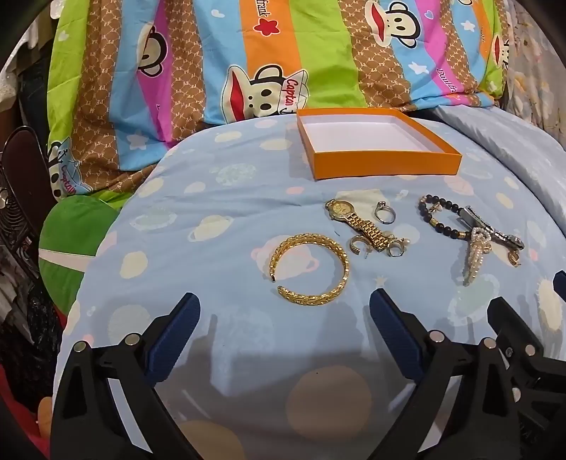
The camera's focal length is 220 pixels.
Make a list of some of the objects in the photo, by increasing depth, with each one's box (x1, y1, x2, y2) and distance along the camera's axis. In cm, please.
silver ring: [387, 239, 408, 257], 15.7 cm
gold bangle bracelet: [269, 233, 350, 306], 17.5 cm
black bead bracelet: [418, 194, 471, 241], 18.2 cm
gold wristwatch: [325, 199, 392, 252], 19.3 cm
orange box: [297, 108, 462, 179], 30.0 cm

